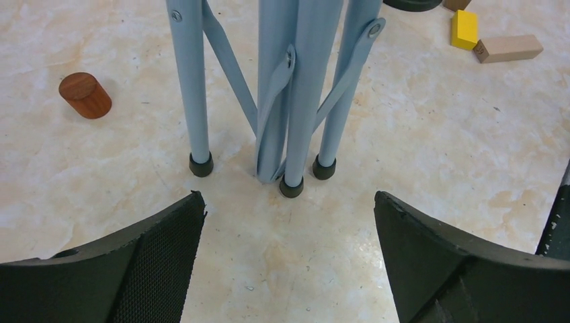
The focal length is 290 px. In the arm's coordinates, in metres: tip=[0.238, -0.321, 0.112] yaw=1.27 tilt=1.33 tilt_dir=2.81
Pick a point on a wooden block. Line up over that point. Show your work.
Wooden block: pixel (513, 47)
Going straight down, the gripper lands at: (279, 238)
Gap right in the picture ≈ 0.271 m
Gap up in the picture ≈ 0.219 m
Picture right, in the arm's axes = (cos(yaw), sin(yaw)) = (cos(1.27), sin(1.27)) = (0.296, 0.955)
Picture up, in the arm's axes = (-sin(yaw), cos(yaw)) = (-0.955, 0.296)
Move = gap right × picture right + gap up × picture up = 0.271 × (0.296, 0.955) + 0.219 × (-0.955, 0.296) = (-0.129, 0.324) m
Target = tip + move = (0.238, -0.321) + (-0.129, 0.324) = (0.109, 0.003) m
Distance to move = √((-0.129)² + 0.324²) = 0.349 m
Lined up before the move (within 0.02 m)? 0.349 ≥ 0.02, so no
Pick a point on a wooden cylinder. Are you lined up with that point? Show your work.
Wooden cylinder: pixel (82, 91)
Going straight down, the gripper lands at: (279, 238)
Gap right in the picture ≈ -0.167 m
Gap up in the picture ≈ 0.109 m
Picture right, in the arm's axes = (cos(yaw), sin(yaw)) = (cos(1.27), sin(1.27)) = (0.296, 0.955)
Picture up, in the arm's axes = (-sin(yaw), cos(yaw)) = (-0.955, 0.296)
Move = gap right × picture right + gap up × picture up = -0.167 × (0.296, 0.955) + 0.109 × (-0.955, 0.296) = (-0.154, -0.127) m
Target = tip + move = (0.238, -0.321) + (-0.154, -0.127) = (0.084, -0.448) m
Distance to move = √((-0.154)² + (-0.127)²) = 0.200 m
Lined up (within 0.02 m)? 0.200 ≥ 0.02, so no
